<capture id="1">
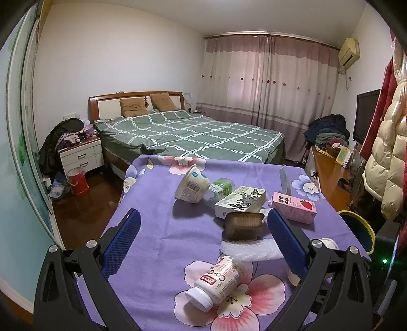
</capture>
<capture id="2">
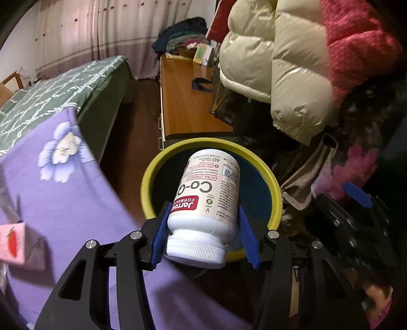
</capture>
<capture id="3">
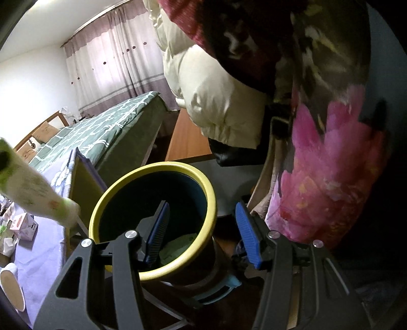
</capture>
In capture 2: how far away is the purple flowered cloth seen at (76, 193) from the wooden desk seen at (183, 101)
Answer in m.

0.63 m

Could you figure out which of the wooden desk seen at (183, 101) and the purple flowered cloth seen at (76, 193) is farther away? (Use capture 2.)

The wooden desk

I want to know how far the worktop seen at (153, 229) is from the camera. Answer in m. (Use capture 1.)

0.28 m

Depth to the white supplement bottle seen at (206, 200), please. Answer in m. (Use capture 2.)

0.09 m

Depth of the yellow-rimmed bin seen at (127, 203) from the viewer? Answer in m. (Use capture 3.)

0.31 m

